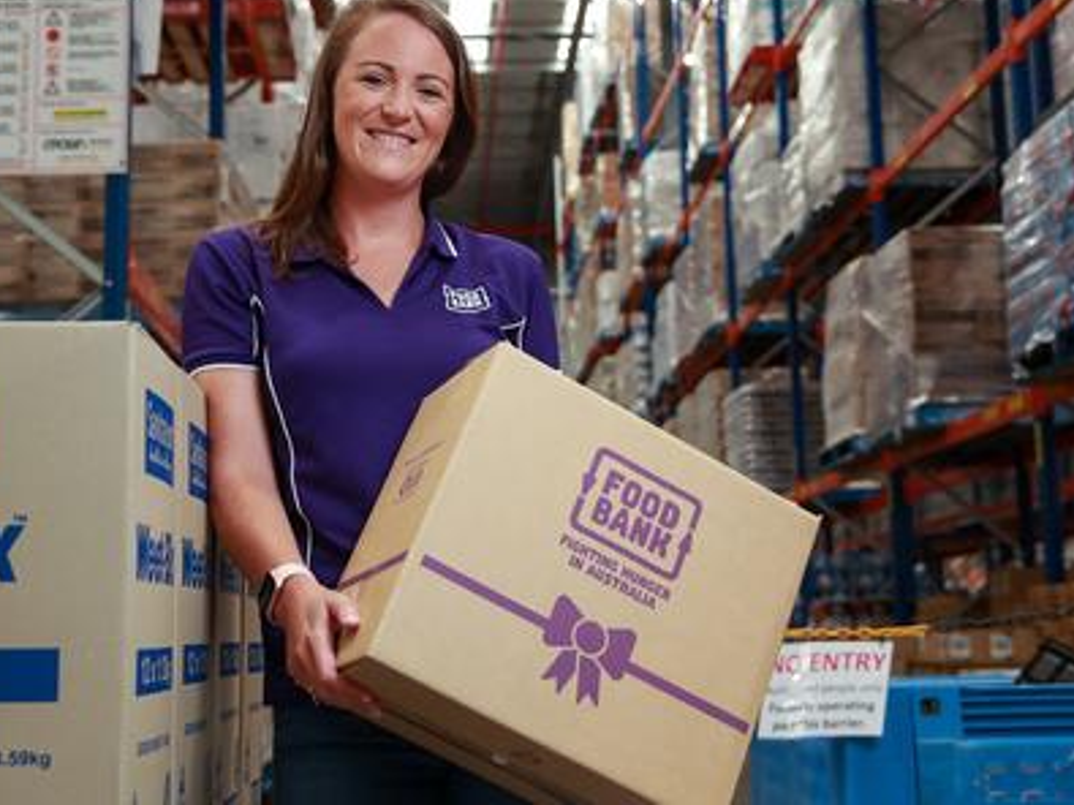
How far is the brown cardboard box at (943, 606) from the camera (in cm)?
939.8
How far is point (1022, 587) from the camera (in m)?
7.836
